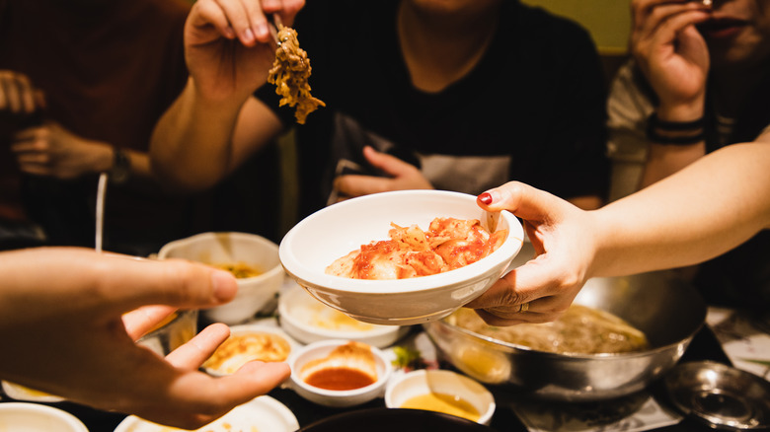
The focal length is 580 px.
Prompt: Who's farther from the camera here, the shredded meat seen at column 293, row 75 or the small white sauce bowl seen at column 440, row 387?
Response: small white sauce bowl

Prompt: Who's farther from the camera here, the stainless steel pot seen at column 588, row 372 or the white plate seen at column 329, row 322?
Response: white plate

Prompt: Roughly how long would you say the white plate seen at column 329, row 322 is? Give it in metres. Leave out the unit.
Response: 0.143

